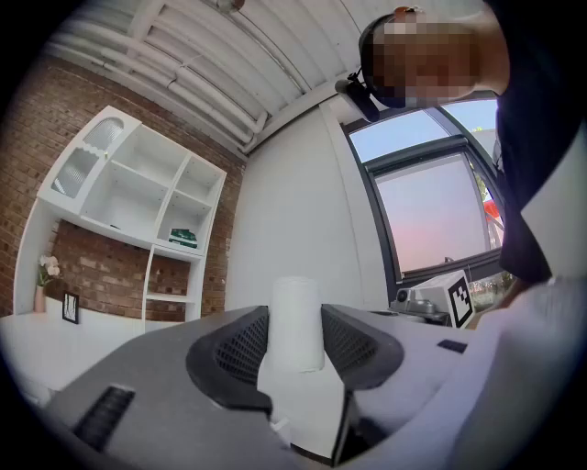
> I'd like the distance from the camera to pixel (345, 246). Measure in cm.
61.6
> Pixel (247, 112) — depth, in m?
1.292
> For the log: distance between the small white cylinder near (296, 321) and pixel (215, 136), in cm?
189.8
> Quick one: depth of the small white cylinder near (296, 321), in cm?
9.9
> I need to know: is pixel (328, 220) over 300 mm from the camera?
Yes
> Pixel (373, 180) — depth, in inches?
34.5
